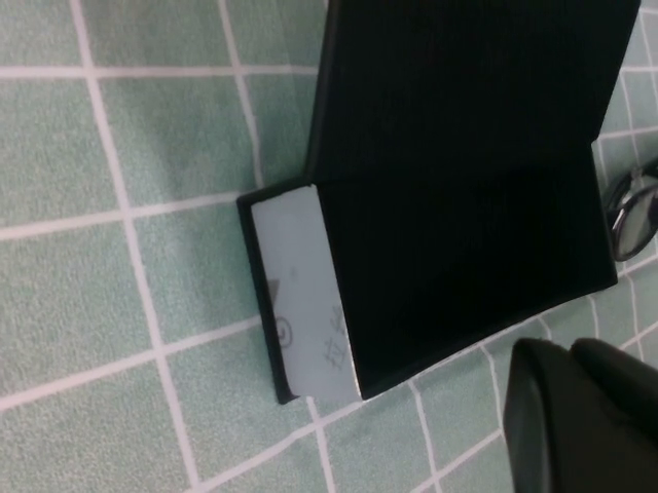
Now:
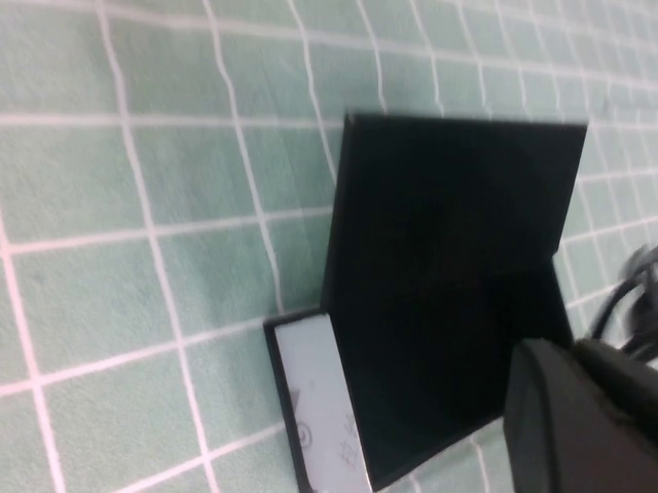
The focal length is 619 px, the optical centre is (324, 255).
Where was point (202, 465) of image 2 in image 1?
[153, 361]
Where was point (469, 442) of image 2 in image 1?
[480, 348]
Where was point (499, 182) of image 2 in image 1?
[537, 35]
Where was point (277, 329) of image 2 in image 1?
[253, 207]
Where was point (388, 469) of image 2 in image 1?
[383, 373]
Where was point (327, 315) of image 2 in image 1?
[313, 188]
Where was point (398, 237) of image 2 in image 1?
[406, 91]
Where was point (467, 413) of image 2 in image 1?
[480, 316]
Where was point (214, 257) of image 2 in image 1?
[174, 112]
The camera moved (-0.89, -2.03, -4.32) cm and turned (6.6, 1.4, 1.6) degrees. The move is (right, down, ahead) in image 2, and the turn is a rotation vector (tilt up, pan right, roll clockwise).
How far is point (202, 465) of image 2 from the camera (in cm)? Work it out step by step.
Match in image 1: (153, 361)
Lens distortion: small
Corrected for the turn = (153, 361) rotated by (-6.6, -1.4, -1.6) degrees = (136, 442)
Parallax in x = 136 − 202 = -66 px
Pixels from centre = 136 − 324 = -188 px
Depth = (focal length × move right − pixels from centre × move ahead) / parallax = (619 × (-0.89) − (-188) × (-4.32)) / (-66) = (-550.91 − 812.16) / (-66) = -1363.07 / (-66) = 20.7 cm
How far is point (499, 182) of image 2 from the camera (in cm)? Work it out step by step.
Match in image 1: (537, 35)
Lens distortion: small
Corrected for the turn = (537, 35) rotated by (-6.6, -1.4, -1.6) degrees = (508, 109)
Parallax in y = 109 − 182 = -73 px
Pixels from centre = 109 − 255 = -146 px
Depth = (focal length × move down − pixels from centre × move ahead) / parallax = (619 × (-2.03) − (-146) × (-4.32)) / (-73) = (-1256.57 − 630.72) / (-73) = -1887.29 / (-73) = 25.9 cm
